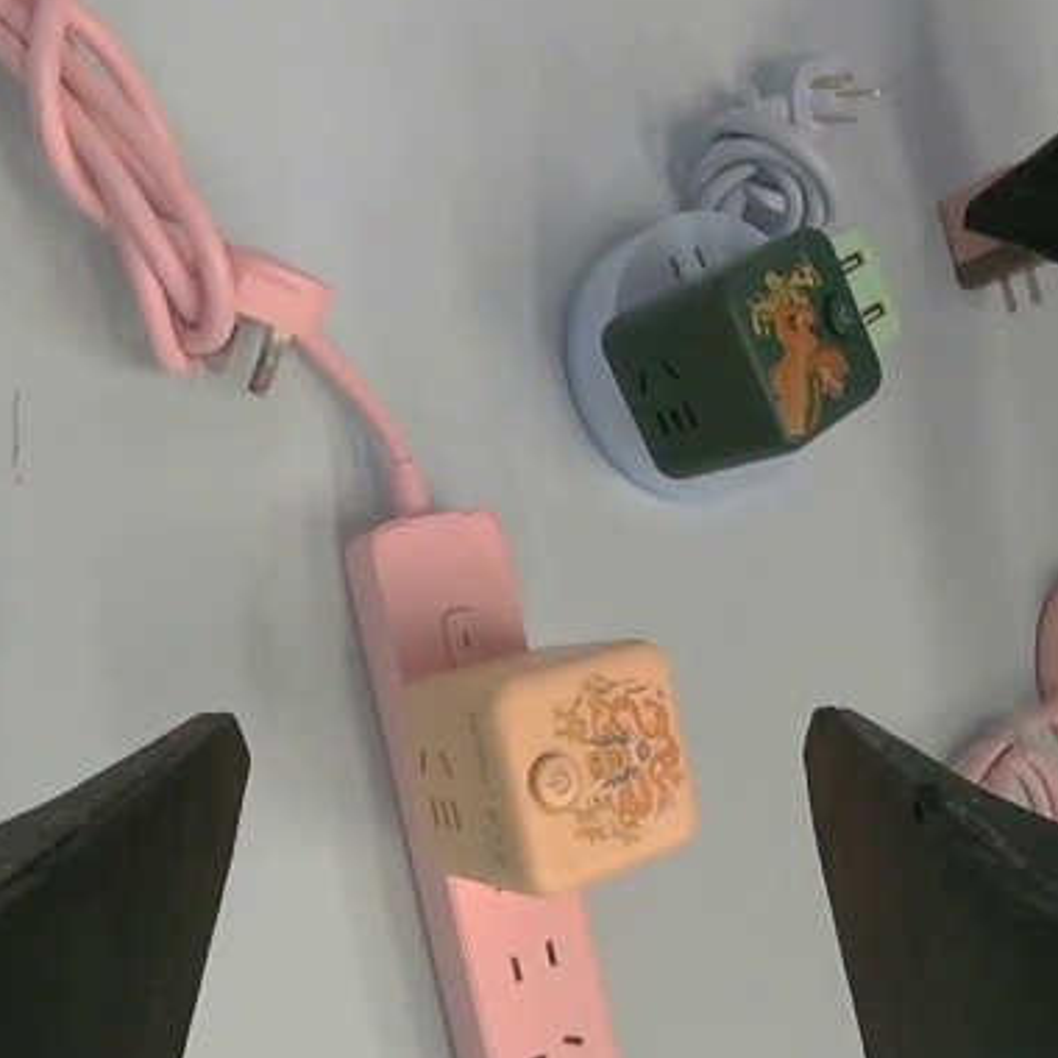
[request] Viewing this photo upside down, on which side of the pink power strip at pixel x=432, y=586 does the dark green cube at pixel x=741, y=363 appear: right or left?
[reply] Left.
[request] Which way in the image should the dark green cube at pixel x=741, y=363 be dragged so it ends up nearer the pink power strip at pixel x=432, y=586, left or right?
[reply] Left.
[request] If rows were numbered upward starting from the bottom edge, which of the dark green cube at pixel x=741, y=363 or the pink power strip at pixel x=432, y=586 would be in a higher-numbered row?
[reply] The dark green cube.
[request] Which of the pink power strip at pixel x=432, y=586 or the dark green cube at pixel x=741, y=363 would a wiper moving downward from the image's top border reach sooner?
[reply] The dark green cube.
